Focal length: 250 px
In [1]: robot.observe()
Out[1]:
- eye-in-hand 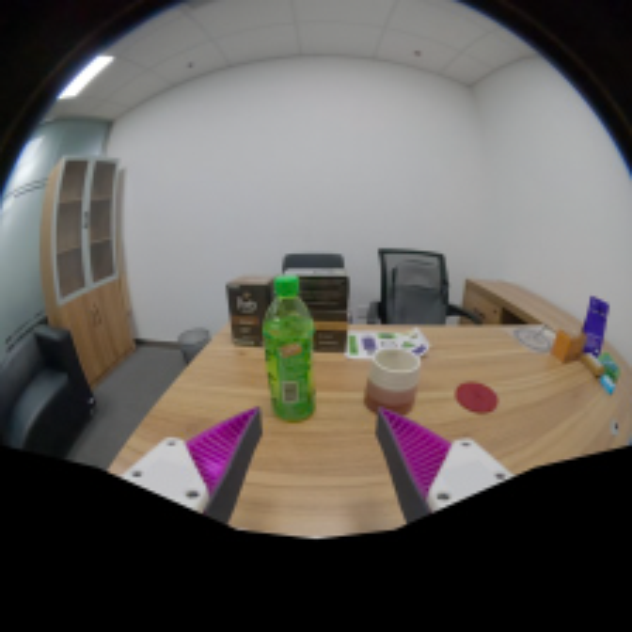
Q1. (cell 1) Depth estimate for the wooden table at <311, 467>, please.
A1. It's 0.9ft away.

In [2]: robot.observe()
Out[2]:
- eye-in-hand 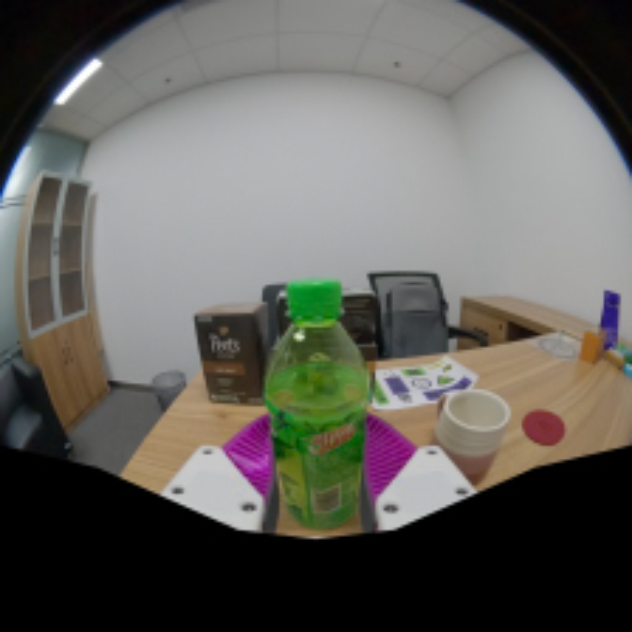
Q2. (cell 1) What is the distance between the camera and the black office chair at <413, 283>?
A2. About 4.1ft from the camera.

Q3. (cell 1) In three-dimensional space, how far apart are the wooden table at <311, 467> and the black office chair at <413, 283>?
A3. Just about 3.8ft.

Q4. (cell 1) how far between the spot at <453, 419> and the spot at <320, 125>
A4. ~6.1ft

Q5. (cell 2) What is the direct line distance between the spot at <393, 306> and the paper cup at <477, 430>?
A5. Somewhere around 3.2ft.

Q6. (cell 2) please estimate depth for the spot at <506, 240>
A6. Close to 4.1ft.

